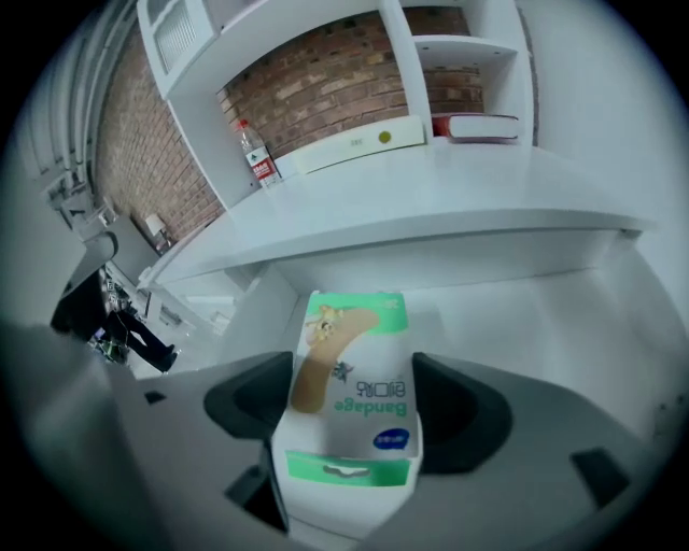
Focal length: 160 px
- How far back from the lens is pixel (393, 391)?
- Roughly 70 millimetres.
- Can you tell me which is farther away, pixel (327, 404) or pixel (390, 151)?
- Pixel (390, 151) is further.
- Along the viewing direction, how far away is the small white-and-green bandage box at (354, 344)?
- I'd estimate 87 millimetres.
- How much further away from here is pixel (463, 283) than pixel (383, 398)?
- Pixel (463, 283) sits 111 millimetres further back.
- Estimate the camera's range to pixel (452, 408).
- Maybe 47 millimetres.
